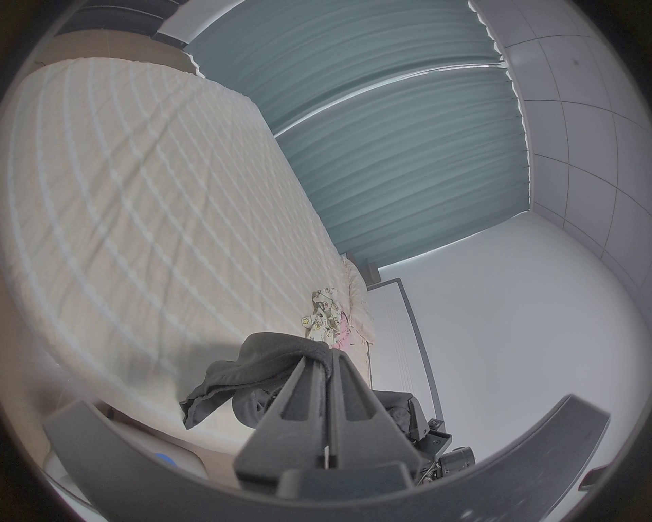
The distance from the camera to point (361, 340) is 129.4cm.
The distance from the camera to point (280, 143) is 141.6cm.
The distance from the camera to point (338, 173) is 154.3cm.
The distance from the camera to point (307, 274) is 86.7cm.
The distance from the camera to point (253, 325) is 44.2cm.
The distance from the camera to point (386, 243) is 194.6cm.
